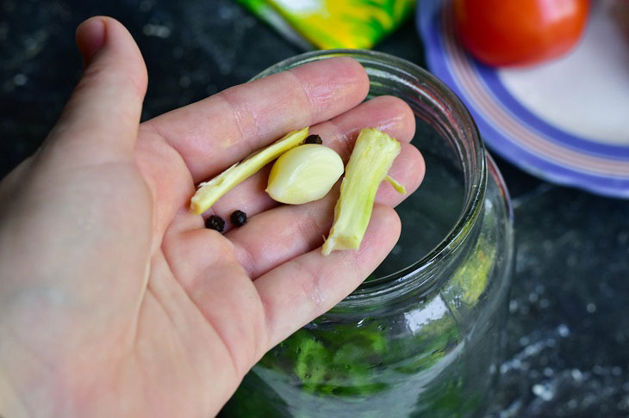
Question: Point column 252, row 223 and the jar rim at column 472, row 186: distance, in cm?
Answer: 8.9 centimetres.

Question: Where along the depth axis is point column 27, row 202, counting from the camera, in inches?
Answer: 15.2 inches.

